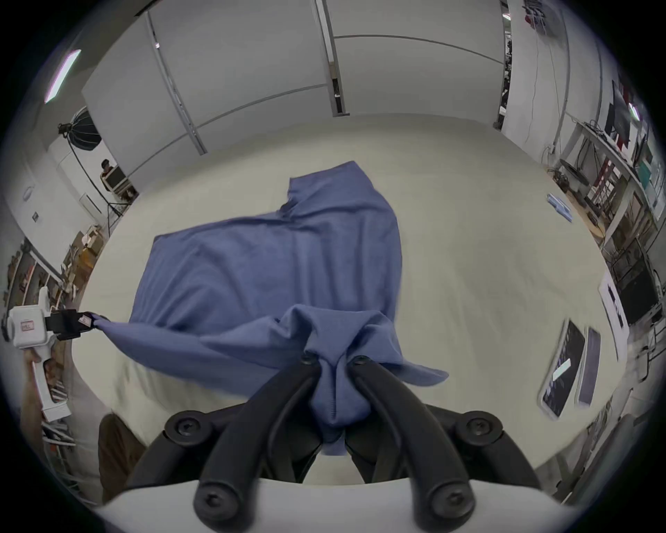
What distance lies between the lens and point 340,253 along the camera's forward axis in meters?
0.25

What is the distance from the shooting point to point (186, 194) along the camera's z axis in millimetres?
535

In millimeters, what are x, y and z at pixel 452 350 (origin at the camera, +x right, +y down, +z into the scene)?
(144, 101, 197)

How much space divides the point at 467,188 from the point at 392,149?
0.750 feet

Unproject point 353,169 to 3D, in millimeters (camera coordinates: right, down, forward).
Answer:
(47, -219, 408)

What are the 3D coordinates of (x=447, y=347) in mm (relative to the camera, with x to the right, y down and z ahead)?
(138, 97, 200)

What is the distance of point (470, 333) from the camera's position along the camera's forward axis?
202 millimetres

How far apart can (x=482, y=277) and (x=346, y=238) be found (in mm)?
210

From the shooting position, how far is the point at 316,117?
99.9 centimetres

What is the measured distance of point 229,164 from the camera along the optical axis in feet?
1.93

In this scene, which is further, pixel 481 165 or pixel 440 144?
pixel 440 144

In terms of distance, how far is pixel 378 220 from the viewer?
0.944 feet

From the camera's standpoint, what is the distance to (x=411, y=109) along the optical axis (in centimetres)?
91.4

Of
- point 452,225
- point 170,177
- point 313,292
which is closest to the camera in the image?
point 313,292

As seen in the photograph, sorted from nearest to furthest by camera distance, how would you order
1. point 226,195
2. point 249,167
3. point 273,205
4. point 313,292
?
point 313,292, point 273,205, point 226,195, point 249,167

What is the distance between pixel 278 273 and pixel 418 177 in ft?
1.15

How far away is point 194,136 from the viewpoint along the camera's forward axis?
0.95 meters

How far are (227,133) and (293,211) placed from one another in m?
1.23

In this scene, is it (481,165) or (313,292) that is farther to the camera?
(481,165)

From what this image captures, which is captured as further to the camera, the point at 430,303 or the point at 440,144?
the point at 440,144

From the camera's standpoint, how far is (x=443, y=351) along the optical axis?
199 mm

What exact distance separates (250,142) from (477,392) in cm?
102.4

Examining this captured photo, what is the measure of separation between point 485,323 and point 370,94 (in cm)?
126.8
